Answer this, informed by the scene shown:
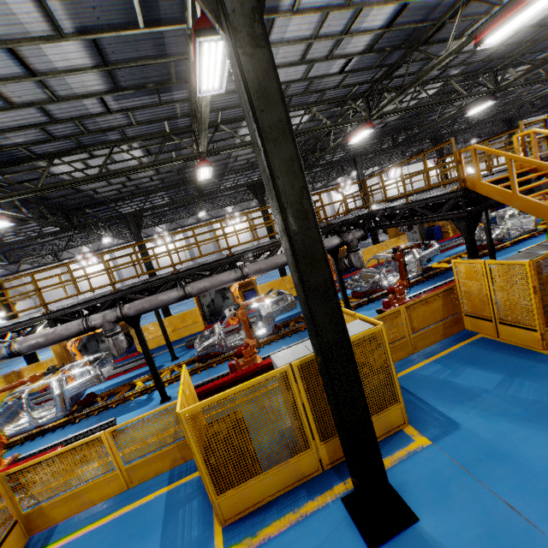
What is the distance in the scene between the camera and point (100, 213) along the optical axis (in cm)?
1870

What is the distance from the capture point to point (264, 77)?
3.15 m

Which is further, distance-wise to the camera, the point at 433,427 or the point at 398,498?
the point at 433,427

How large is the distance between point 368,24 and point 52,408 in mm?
17273

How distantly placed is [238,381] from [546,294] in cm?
858

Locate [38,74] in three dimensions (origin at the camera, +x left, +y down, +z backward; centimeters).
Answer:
(500, -423, -582)

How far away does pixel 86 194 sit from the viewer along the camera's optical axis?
1425 cm

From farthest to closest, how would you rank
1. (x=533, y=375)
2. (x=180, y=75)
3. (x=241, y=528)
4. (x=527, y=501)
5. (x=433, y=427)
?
(x=180, y=75) > (x=533, y=375) > (x=433, y=427) > (x=241, y=528) > (x=527, y=501)

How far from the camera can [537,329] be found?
6531mm

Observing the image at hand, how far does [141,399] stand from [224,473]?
23.4 ft

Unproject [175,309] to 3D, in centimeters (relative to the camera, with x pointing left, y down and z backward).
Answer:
(995, 358, -2758)

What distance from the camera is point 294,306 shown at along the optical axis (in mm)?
11875

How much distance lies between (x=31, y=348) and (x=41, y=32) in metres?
7.78

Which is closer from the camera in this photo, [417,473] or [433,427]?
[417,473]

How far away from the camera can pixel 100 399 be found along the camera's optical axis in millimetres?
11039

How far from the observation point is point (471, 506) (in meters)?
3.95

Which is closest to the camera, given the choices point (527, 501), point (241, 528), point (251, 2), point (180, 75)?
point (251, 2)

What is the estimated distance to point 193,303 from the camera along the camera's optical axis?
27.9 meters

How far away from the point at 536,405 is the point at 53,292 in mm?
36877

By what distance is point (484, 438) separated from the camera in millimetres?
4871

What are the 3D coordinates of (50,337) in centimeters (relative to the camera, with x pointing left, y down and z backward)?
(663, 189, -811)

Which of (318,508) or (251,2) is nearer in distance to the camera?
(251,2)

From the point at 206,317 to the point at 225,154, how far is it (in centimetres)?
1025
